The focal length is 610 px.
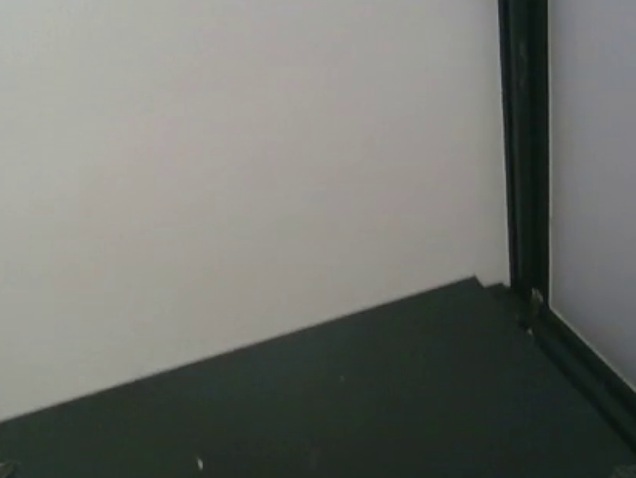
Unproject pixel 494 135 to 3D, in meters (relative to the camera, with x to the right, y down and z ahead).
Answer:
(0.165, -0.097, 0.585)

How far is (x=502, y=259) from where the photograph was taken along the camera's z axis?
0.653 metres

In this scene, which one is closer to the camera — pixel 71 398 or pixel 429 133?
pixel 429 133

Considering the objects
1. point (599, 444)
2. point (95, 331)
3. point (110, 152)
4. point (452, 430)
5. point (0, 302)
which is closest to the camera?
point (599, 444)

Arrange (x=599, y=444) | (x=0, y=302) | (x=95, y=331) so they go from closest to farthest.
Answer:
(x=599, y=444)
(x=0, y=302)
(x=95, y=331)

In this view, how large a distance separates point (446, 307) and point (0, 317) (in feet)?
1.409

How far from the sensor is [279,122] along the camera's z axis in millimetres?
530

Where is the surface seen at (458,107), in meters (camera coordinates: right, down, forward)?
(0.127, -0.118, 0.564)

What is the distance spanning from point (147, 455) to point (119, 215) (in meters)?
0.213

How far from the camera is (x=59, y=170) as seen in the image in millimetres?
502

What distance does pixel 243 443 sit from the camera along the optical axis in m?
0.503

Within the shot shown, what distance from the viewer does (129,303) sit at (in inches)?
22.56

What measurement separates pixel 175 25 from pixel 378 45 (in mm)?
166

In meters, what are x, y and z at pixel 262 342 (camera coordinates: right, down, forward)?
(-0.058, 0.108, 0.623)

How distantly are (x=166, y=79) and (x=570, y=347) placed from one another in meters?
0.423

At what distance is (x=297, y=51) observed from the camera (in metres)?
0.507

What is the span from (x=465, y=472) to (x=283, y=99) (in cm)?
33.1

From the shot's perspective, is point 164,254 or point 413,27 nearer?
point 413,27

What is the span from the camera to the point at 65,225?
1.717 ft

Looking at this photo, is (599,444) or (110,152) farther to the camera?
(110,152)

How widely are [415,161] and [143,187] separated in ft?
0.819

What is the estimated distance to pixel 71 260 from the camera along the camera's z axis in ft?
1.772

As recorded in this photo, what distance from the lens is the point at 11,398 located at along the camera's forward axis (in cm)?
59.0
